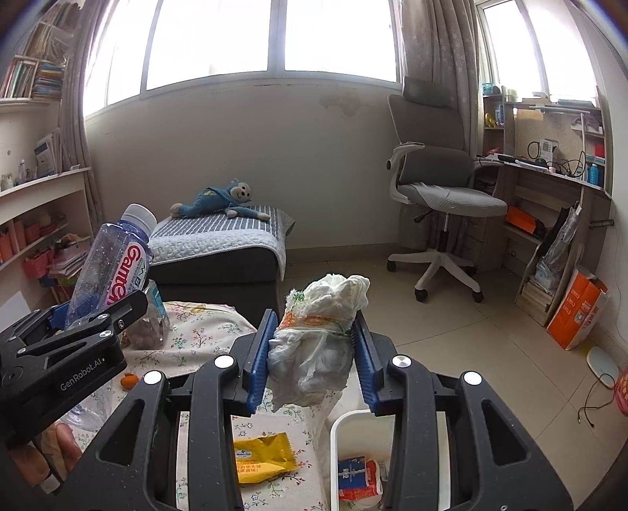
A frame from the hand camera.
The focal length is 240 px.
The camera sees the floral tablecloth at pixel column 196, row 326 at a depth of 47.8 cm.
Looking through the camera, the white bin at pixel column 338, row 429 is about 29.3 cm away.
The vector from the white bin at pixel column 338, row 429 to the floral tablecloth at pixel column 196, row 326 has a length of 36.3 cm.
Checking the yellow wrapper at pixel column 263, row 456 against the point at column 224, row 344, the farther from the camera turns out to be the point at column 224, row 344.
